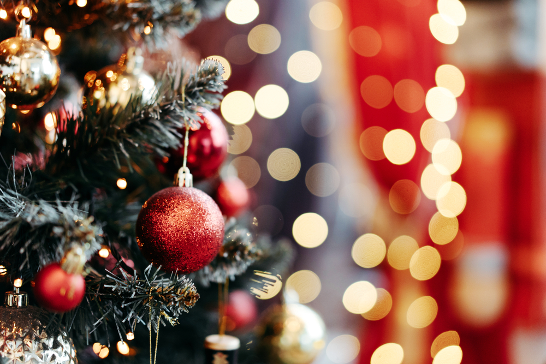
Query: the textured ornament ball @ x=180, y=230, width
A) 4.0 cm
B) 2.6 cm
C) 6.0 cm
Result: C
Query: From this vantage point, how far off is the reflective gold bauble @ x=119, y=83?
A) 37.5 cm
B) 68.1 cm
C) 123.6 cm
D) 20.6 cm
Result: A
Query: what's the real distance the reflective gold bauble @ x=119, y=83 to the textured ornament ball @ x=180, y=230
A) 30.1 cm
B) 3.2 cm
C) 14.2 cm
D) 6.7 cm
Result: C
